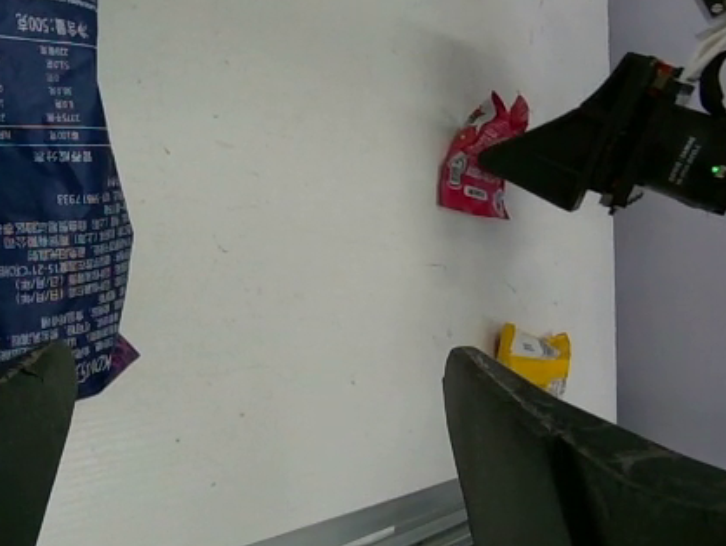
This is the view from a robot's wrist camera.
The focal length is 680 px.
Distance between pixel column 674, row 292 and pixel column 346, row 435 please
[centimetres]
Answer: 50 cm
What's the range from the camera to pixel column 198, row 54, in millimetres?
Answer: 337 mm
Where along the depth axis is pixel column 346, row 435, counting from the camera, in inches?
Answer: 16 in
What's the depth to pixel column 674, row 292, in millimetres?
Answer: 776 mm
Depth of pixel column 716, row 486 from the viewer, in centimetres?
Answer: 8 cm
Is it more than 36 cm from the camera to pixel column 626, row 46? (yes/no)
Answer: Yes
